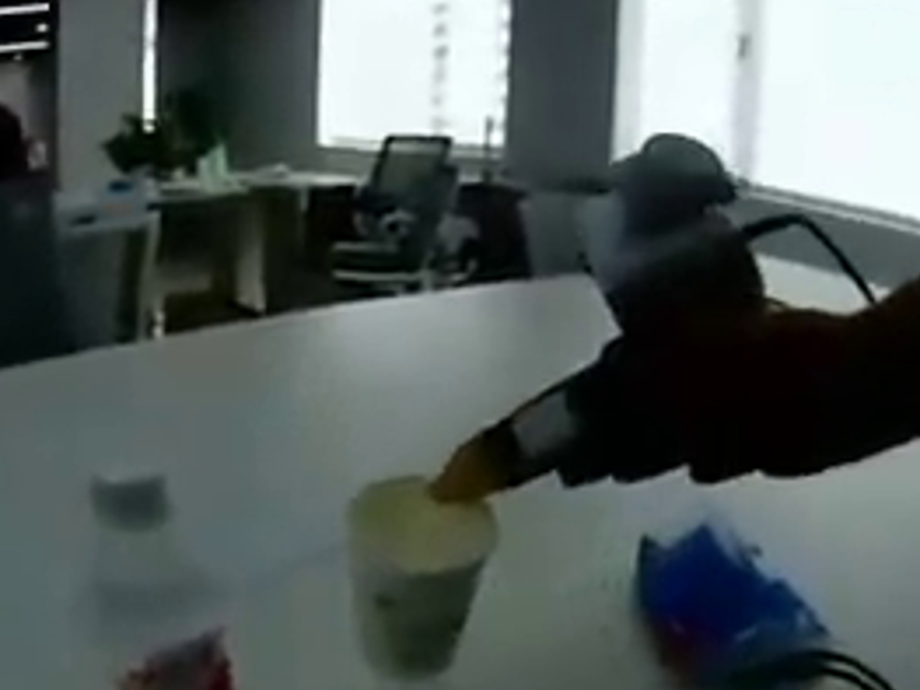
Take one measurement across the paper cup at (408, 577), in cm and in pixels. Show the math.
Actual size ≈ 5.9 cm
Opposite edges: (348, 554), (469, 600)
Size in pixels = √((469 - 348)² + (600 - 554)²) = 129 px
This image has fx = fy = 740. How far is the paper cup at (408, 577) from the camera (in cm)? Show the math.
Distance from the camera = focal length × actual size / size in pixels = 740 × 5.9 / 129 = 33.8 cm
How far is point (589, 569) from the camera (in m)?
0.482
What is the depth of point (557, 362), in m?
0.839
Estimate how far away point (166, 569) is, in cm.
25.2
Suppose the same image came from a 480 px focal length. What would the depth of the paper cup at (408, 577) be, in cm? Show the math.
Distance from the camera = focal length × actual size / size in pixels = 480 × 5.9 / 129 = 22.0 cm
